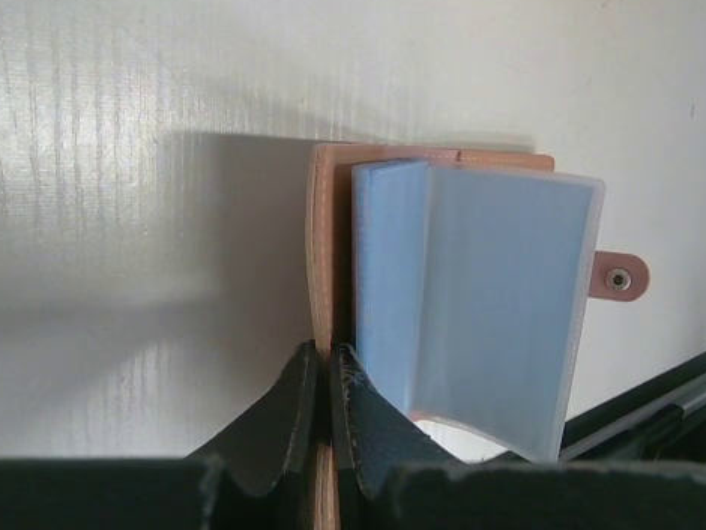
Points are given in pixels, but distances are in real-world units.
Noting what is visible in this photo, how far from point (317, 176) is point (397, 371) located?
0.06 metres

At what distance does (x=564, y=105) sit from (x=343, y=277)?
0.16 meters

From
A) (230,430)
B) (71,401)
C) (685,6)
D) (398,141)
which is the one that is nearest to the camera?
(230,430)

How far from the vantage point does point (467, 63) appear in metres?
0.21

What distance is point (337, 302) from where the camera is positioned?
14.3 centimetres

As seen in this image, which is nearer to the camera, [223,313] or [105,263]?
[105,263]

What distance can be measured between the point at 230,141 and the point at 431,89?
0.08 metres

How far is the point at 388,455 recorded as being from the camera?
3.03 inches

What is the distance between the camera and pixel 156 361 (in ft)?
0.51

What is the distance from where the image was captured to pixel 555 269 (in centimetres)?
16.6

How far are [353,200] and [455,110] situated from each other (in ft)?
0.29

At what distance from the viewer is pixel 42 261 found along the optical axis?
131 millimetres

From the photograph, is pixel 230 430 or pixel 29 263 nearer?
pixel 230 430

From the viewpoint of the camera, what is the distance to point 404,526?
0.03 m

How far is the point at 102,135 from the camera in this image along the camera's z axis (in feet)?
0.44

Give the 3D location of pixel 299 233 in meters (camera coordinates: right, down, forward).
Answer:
(-0.017, -0.009, 0.178)

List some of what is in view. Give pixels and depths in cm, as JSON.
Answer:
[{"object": "blue card", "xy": [478, 302], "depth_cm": 17.3}, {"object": "thin brown card holder", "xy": [325, 239], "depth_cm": 13.7}]

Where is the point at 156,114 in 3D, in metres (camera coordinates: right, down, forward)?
(-0.048, -0.037, 0.142)
